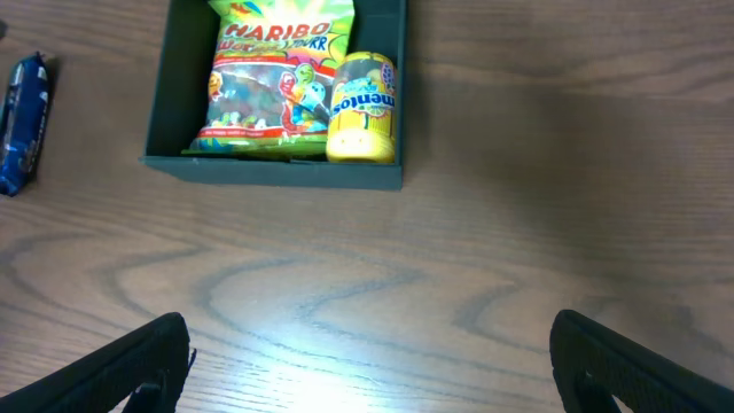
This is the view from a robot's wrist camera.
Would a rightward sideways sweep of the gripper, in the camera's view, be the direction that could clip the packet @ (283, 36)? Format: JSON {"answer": "no"}
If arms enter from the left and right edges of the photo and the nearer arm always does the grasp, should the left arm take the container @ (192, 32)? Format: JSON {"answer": "yes"}
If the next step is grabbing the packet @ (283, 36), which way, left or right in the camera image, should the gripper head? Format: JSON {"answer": "left"}
